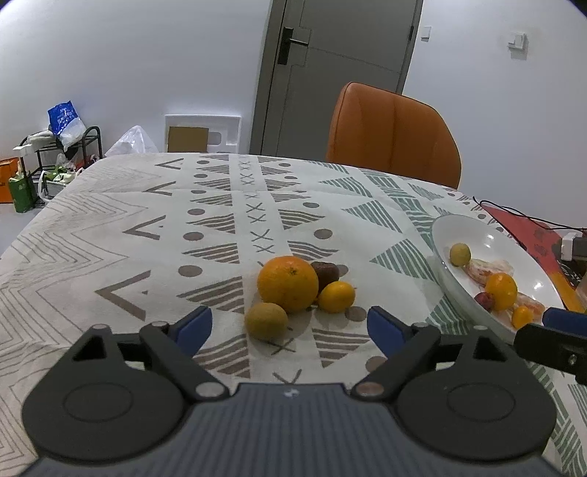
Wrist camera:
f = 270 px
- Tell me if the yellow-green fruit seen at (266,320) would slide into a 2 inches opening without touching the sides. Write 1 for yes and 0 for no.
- 1
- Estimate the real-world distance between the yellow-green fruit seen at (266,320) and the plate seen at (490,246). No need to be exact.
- ~12 inches
